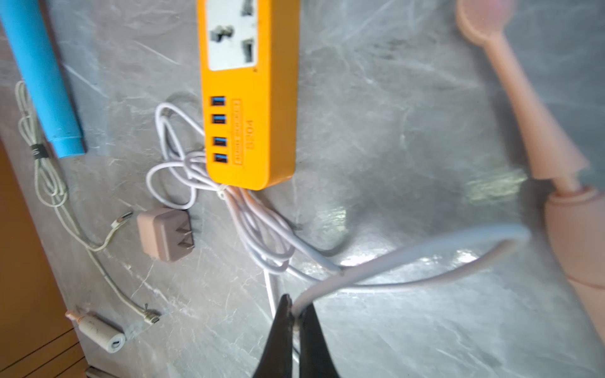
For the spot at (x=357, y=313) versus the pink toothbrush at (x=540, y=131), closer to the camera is the pink toothbrush at (x=540, y=131).
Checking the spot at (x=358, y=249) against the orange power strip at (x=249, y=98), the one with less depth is the orange power strip at (x=249, y=98).
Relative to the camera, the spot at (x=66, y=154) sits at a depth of 27 centimetres.
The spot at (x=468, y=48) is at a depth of 9 centimetres.
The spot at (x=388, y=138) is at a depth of 11 centimetres.
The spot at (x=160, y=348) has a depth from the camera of 30 centimetres.
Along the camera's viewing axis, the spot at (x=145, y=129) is 21 centimetres out.
